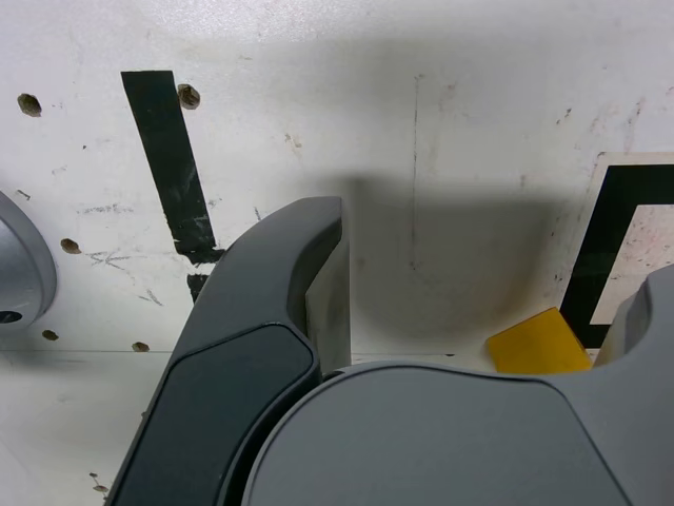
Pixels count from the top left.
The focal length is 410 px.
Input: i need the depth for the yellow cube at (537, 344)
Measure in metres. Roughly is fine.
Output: around 0.20 metres
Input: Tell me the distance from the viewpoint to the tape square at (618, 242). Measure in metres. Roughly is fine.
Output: around 0.19 metres
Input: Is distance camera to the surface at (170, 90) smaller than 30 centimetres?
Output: yes
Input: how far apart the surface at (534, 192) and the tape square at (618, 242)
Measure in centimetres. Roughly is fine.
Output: around 5 centimetres
